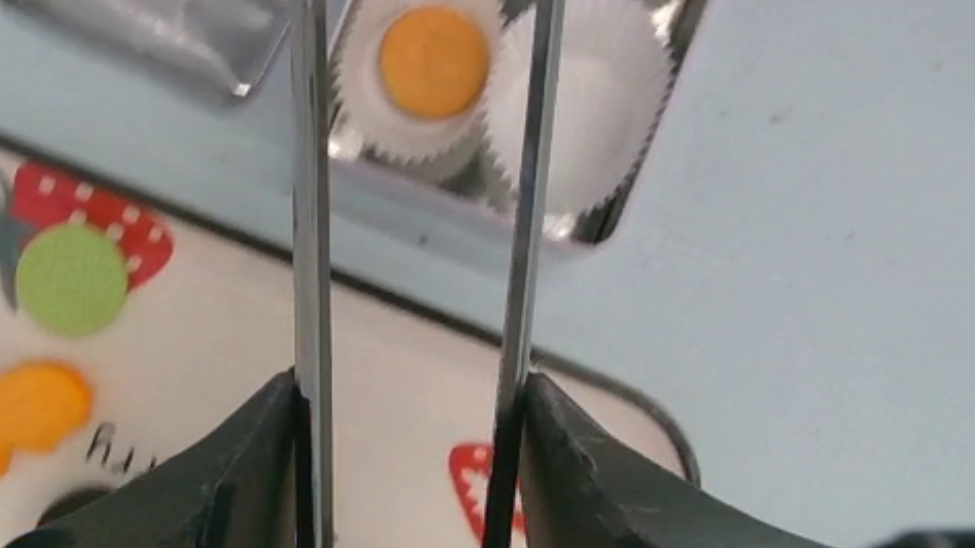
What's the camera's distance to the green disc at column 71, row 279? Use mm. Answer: About 318 mm.
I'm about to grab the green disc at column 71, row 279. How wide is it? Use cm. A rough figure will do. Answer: I'd put it at 4 cm.
